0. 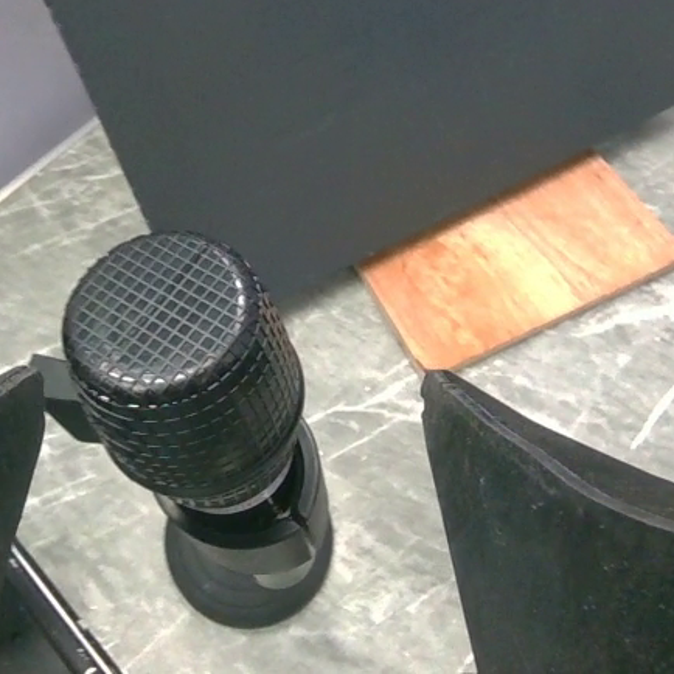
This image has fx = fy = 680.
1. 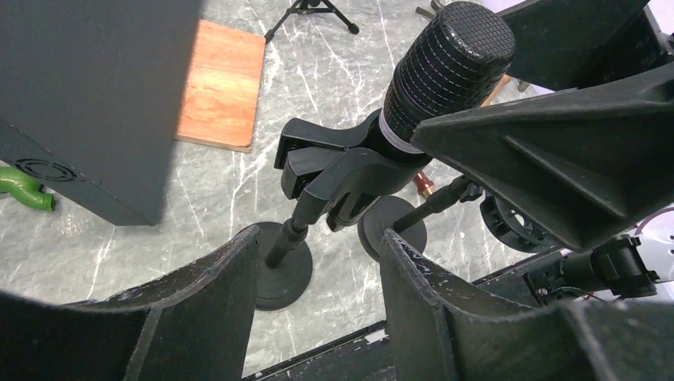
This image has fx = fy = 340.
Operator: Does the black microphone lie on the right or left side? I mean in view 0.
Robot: Left.
